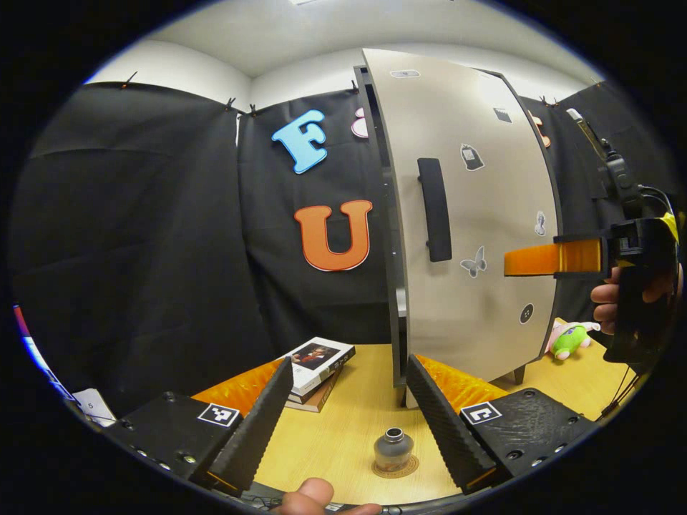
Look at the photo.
**How do the surface at 337,268 and the surface at 467,417 compare, which is closer to the camera?
(A) the surface at 467,417
(B) the surface at 337,268**
(A) the surface at 467,417

**How far is the surface at 201,280 from where the picture was taken?
(A) 0.268 meters
(B) 0.444 meters
(C) 0.735 meters
(D) 0.162 meters**
(C) 0.735 meters

**The surface at 337,133 — depth?
(A) 0.470 meters
(B) 0.879 meters**
(B) 0.879 meters

**what is distance of the surface at 188,372 to the camera
(A) 0.363 meters
(B) 0.216 meters
(C) 0.611 meters**
(C) 0.611 meters

